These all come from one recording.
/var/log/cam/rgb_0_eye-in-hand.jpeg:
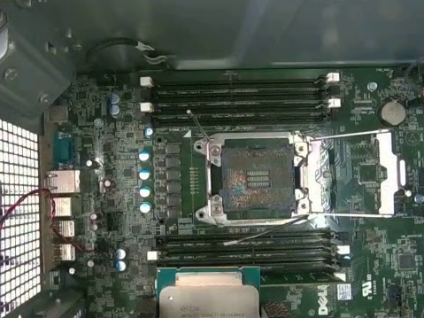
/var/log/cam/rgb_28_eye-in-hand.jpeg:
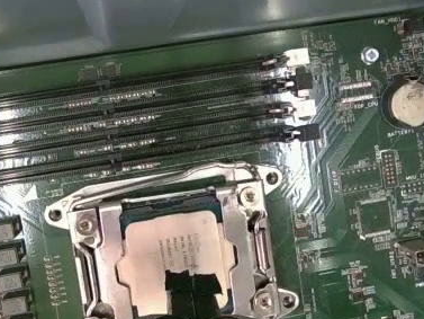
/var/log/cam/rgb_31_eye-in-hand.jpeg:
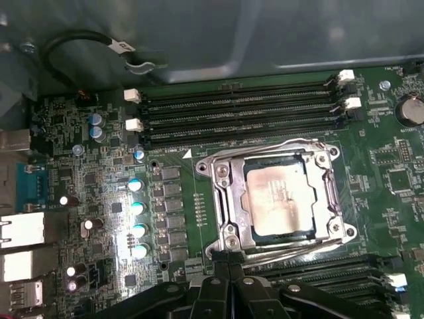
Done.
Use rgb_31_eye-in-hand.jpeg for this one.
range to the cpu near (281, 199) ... 6.8 in
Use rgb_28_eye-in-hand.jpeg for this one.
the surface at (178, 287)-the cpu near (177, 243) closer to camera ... the surface at (178, 287)
